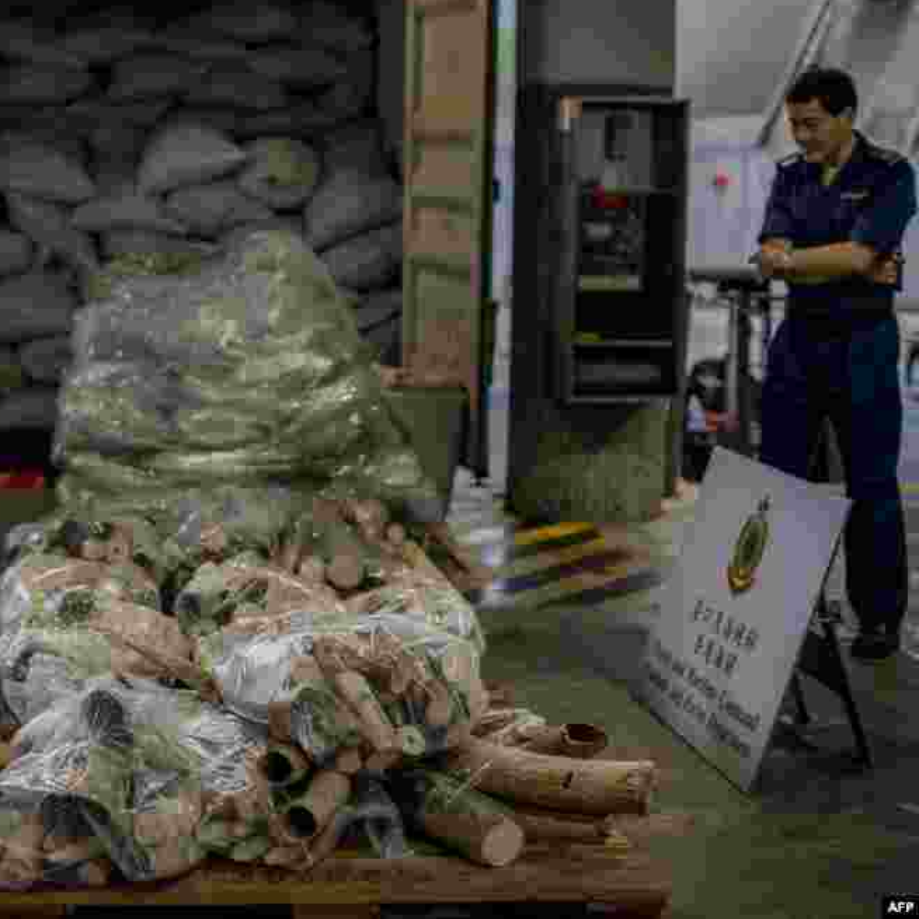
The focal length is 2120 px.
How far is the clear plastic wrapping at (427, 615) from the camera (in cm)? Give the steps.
Opposite edges: (351, 599), (479, 624)
True span ≈ 34.8 cm
Span in pixels = √((479 - 351)² + (624 - 599)²) = 130 px
Distance = focal length × true span / span in pixels = 2120 × 34.8 / 130 = 567.5 cm
